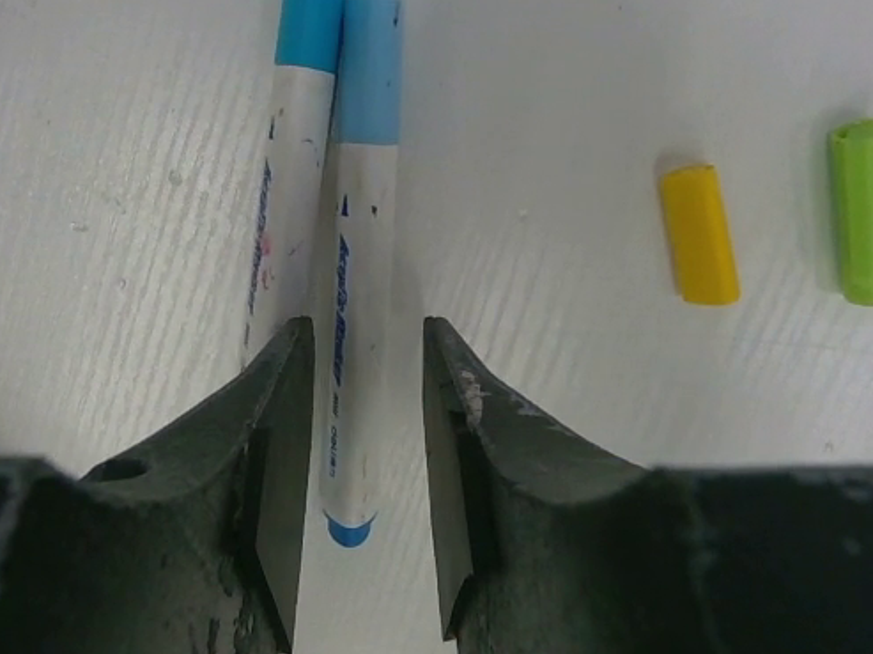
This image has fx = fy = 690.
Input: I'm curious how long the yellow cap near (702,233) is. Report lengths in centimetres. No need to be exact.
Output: 3 centimetres.
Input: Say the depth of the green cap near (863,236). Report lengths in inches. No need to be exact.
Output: Roughly 6 inches.
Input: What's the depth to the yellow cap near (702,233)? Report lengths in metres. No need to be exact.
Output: 0.15 metres from the camera.
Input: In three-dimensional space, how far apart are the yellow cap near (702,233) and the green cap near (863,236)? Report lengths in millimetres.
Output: I'd say 38 millimetres.
